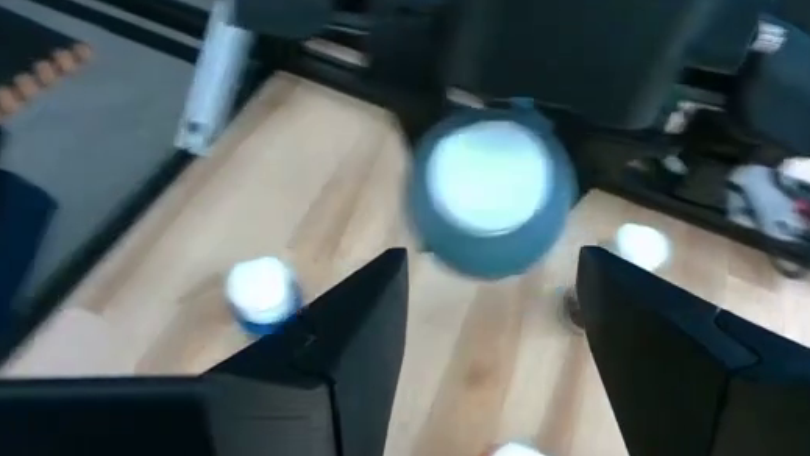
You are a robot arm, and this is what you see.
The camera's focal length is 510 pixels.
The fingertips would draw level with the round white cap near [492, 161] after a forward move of 0.024 metres.
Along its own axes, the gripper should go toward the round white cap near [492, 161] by 0.002 metres left and 0.017 metres up.
